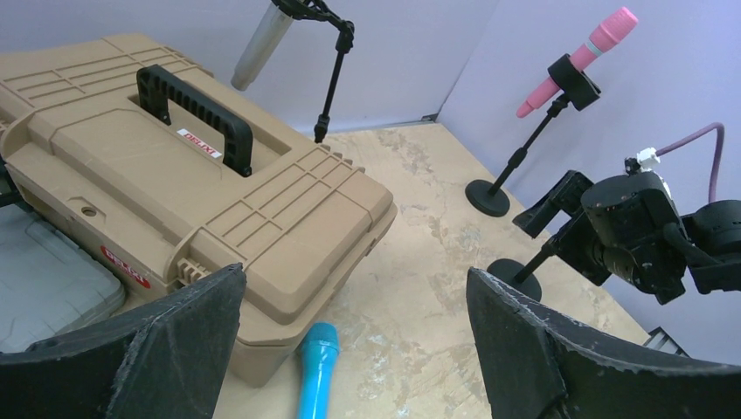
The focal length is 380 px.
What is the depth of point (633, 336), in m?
0.724
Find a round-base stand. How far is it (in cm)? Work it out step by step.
Location: (492, 204)
Edge pixels: (468, 184), (507, 212)
Apparent size = sqrt((507 - 468)^2 + (212 - 184)^2) = 48 px
True size: about 10.8 cm
Distance = focal length * true size / apparent size = 380 * 10.8 / 48 = 85.5 cm
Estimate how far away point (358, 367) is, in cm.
50.8
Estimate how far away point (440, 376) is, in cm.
53.8
